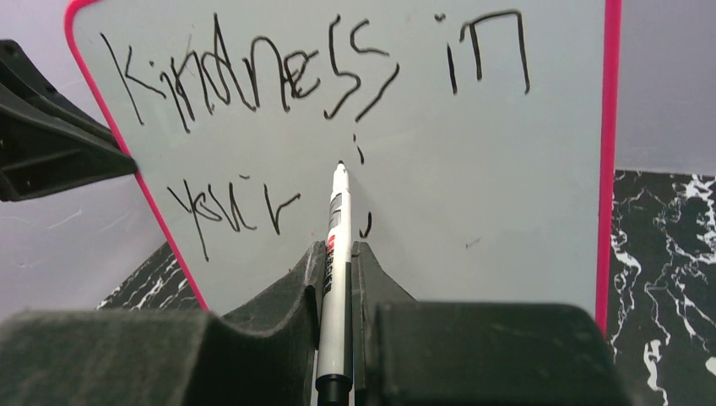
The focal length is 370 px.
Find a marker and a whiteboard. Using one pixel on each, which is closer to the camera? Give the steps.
Marker: pixel (334, 381), depth ~ 8.8 cm
Whiteboard: pixel (433, 90), depth ~ 18.3 cm
Depths: 8.8 < 18.3
Answer: marker
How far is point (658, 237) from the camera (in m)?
0.446
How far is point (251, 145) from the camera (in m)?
0.228
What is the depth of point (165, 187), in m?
0.263
